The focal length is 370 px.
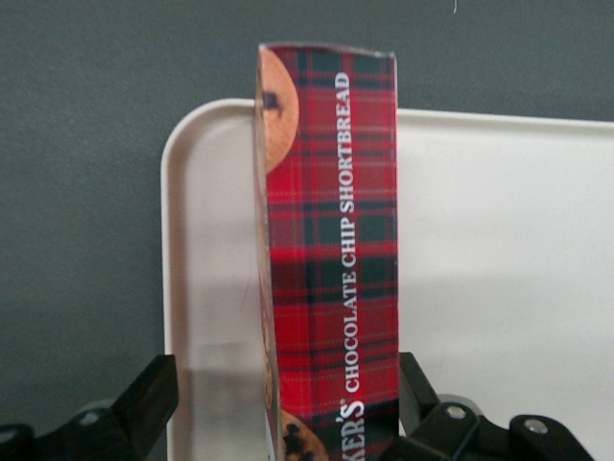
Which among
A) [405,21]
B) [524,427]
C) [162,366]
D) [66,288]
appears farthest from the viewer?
[405,21]

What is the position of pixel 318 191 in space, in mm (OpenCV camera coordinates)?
(2, -13, 110)

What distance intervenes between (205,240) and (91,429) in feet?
0.323

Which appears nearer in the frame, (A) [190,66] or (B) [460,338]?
(A) [190,66]

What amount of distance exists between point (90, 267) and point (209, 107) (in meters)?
0.095

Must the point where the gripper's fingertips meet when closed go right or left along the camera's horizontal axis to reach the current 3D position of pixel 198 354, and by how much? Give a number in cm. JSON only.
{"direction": "left", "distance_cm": 4.4}

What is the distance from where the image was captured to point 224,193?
7.28 inches

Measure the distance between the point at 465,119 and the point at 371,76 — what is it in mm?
116

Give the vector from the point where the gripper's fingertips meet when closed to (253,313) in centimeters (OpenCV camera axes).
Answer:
(-1.6, -1.3, 2.7)

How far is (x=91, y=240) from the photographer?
6.90 inches

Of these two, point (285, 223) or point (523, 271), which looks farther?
point (523, 271)

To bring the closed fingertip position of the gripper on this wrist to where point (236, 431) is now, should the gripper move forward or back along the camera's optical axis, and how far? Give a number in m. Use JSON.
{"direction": "forward", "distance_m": 0.027}

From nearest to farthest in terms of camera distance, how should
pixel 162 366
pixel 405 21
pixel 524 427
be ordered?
1. pixel 524 427
2. pixel 162 366
3. pixel 405 21

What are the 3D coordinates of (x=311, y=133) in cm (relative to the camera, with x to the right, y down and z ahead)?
(0.0, -3.0, 10.8)

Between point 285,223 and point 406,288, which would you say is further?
point 406,288

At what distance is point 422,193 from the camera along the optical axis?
0.207 meters

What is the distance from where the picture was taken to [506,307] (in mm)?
221

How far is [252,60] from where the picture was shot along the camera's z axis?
186 mm

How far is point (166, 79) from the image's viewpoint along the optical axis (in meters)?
0.178

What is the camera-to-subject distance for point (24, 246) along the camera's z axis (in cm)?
16.9

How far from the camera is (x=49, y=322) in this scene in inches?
6.82

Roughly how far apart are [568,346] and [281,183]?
227 millimetres

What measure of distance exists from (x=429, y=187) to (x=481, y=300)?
73 mm

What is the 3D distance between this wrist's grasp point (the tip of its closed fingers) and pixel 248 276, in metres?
0.045

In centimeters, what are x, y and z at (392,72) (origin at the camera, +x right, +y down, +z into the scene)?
(2.5, -4.9, 11.1)

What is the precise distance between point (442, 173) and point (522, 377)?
13.4 centimetres

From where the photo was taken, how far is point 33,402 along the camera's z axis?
0.173m
